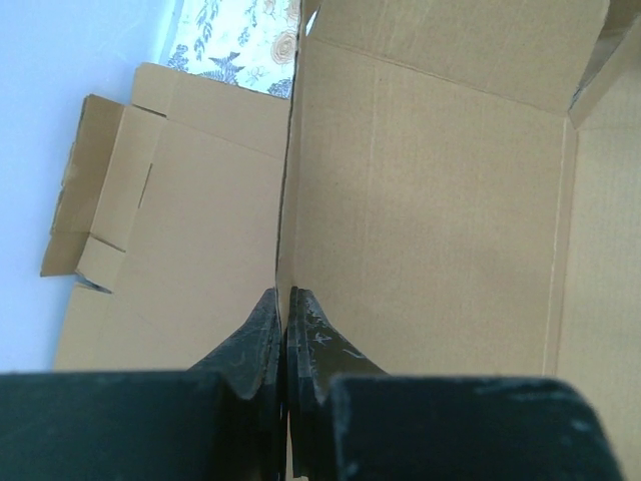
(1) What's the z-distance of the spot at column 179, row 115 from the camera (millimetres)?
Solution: 508 millimetres
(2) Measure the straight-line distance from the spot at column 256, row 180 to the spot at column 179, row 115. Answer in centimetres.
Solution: 14.7 centimetres
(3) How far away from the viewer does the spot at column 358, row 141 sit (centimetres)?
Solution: 26.6 centimetres
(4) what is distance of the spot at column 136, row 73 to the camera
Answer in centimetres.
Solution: 53.8 centimetres
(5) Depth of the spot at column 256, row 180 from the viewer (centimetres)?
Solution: 44.8 centimetres
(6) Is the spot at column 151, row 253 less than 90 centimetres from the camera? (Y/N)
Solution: Y
